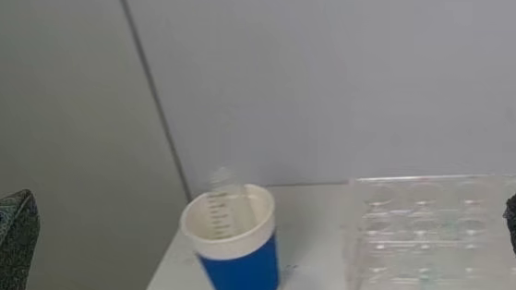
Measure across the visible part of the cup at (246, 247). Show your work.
Physical span ≈ 6.7 cm
Opposite edges: (199, 258), (275, 241)
Span in the image = √((275 - 199)² + (258 - 241)²) = 78 px
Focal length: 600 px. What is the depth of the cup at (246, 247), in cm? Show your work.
Distance from the camera = focal length × physical span / span in the image = 600 × 6.7 / 78 = 51.5 cm
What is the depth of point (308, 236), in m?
0.615
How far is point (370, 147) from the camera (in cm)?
61.3
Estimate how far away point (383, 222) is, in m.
0.577
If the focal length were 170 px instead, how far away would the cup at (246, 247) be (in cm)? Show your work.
Distance from the camera = focal length × physical span / span in the image = 170 × 6.7 / 78 = 14.6 cm
